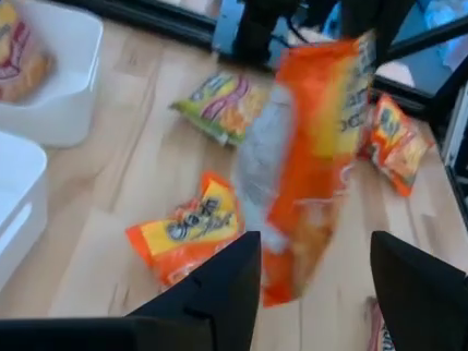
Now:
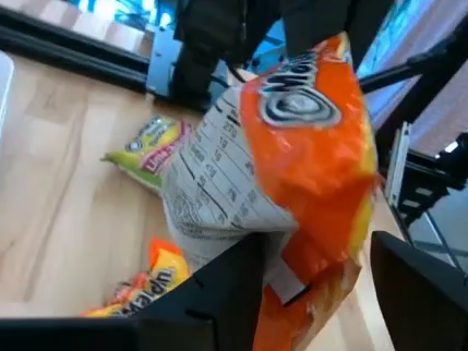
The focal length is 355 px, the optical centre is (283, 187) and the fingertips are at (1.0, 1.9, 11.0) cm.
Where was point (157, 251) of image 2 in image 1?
[208, 183]
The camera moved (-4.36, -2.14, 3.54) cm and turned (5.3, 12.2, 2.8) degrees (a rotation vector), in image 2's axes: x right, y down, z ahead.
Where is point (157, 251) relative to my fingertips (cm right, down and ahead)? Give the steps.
Match in image 1: (208, 183)
Lens distortion: small
Corrected for the turn = (208, 183) rotated by (-5.3, -12.2, -2.8) degrees = (124, 223)
Parallax in x = 124 - 157 = -33 px
Pixels from centre = 124 - 283 = -159 px
Depth = (focal length * move right - pixels from centre * move ahead) / parallax = (355 * (-4.36) - (-159) * 3.54) / (-33) = (-1547.8 - (-562.86)) / (-33) = -984.94 / (-33) = 29.8 cm
Right of the camera = (x - centre x) * depth / focal length = (157 - 283) * 29.8 / 355 = -10.6 cm
Down from the camera = (y - centre y) * depth / focal length = (251 - 187) * 29.8 / 355 = 5.4 cm
From the fingertips = (right, down, depth) - fingertips = (-10.6, 5.4, 29.8) - (1.0, 1.9, 11.0) = (-11.6, 3.5, 18.8) cm
Would closing now pinch that exact spot? no
